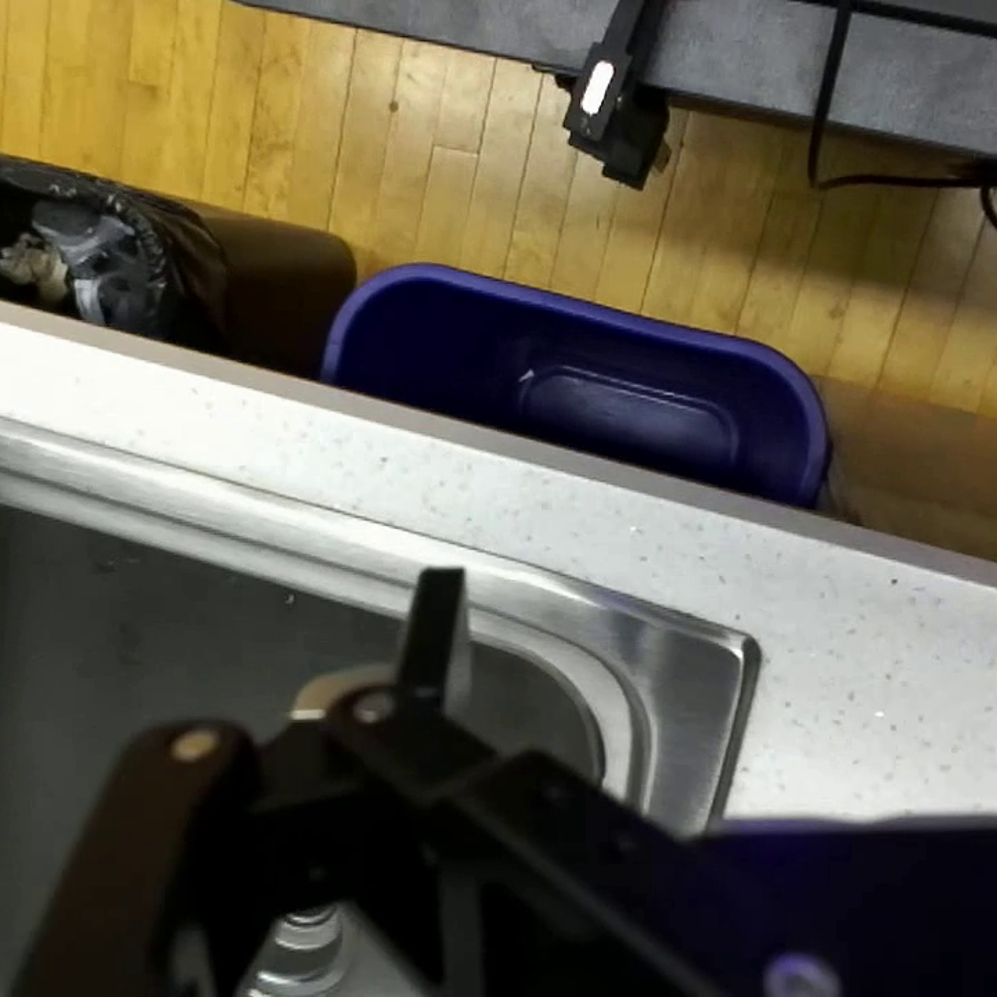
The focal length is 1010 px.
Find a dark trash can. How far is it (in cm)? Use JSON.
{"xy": [648, 392], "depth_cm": 111.9}
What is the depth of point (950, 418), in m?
1.053
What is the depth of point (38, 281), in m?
0.983
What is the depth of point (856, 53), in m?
0.399
